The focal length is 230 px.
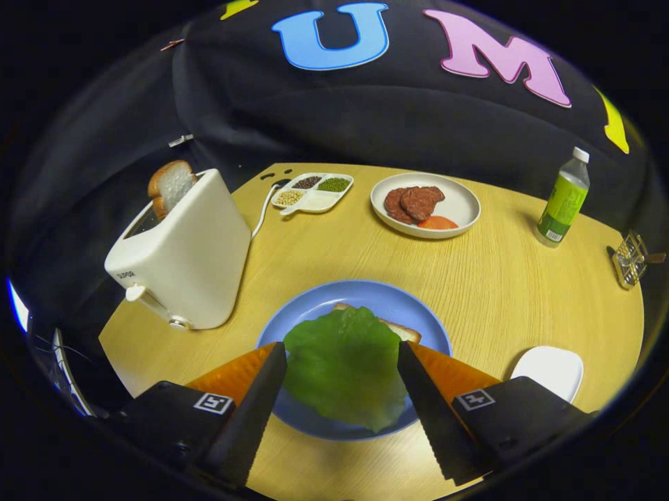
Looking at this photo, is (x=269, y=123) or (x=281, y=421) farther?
(x=269, y=123)

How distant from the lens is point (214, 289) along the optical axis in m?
0.238

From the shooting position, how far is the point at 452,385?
7.7cm

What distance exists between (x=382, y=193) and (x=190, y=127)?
792 mm

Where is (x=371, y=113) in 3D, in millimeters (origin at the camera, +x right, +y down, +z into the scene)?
(86, -396, 472)

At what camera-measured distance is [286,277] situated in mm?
313

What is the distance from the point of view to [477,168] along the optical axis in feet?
1.526

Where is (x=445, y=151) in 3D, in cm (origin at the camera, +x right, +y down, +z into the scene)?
(27.2, -28.8, 47.1)

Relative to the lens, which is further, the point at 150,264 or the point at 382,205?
the point at 382,205

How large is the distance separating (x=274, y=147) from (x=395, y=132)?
1.312 ft

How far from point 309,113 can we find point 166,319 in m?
0.637

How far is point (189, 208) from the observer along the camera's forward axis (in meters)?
0.209

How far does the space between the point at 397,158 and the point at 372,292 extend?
1.511 feet

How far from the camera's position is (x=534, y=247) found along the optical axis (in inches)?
11.45

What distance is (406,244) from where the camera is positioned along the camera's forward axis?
0.334 metres

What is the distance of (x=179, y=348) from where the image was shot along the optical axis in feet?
0.764

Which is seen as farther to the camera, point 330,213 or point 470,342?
point 330,213

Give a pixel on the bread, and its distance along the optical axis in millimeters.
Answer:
(404, 330), 204 millimeters
